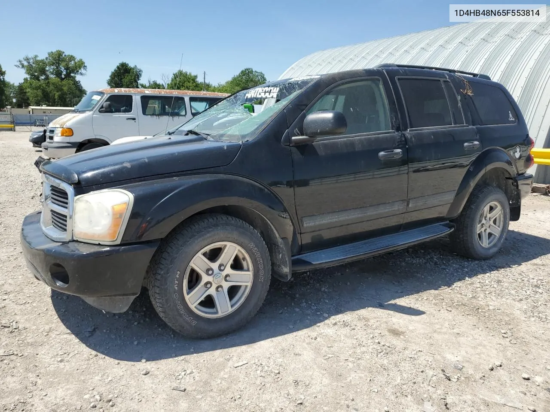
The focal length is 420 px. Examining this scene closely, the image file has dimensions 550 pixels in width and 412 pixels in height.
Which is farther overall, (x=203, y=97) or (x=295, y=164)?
(x=203, y=97)

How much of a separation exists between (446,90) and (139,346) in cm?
361

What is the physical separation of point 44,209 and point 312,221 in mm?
1958

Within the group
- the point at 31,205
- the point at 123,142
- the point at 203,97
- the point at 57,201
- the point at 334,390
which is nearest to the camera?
the point at 334,390

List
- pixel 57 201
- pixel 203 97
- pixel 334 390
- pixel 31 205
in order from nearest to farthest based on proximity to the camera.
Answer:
pixel 334 390, pixel 57 201, pixel 31 205, pixel 203 97

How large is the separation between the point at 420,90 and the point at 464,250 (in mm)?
1746

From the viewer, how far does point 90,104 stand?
10.1 meters

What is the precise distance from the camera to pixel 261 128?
3076mm

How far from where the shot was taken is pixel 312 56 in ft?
71.8

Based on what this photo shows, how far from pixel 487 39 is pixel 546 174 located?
20.1ft

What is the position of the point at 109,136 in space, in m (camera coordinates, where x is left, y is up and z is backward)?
(3.93, 1.64, -9.91)

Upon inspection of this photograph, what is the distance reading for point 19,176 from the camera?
31.3 feet

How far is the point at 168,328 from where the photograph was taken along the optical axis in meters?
2.97

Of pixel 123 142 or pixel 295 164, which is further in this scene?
pixel 123 142

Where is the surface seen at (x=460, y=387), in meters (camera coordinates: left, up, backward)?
(-1.06, -1.04, -2.39)

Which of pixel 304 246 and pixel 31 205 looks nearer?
pixel 304 246

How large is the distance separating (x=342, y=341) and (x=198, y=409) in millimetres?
1090

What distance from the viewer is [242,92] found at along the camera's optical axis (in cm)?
411

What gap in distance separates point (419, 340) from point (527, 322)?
98cm

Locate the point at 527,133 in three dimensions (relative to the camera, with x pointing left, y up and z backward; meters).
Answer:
(-2.88, 0.83, -4.78)

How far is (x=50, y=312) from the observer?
3176 mm

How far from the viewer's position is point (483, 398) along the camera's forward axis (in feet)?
7.52

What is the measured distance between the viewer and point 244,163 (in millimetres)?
2896
